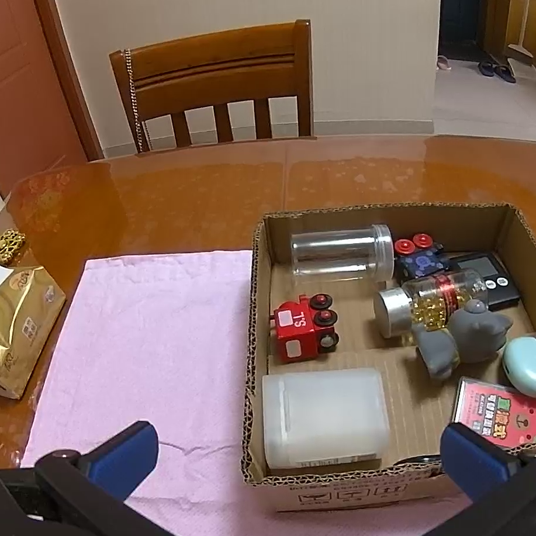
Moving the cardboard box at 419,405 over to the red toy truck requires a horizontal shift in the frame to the left.
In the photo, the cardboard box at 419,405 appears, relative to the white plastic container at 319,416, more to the right.
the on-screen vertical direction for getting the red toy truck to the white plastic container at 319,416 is down
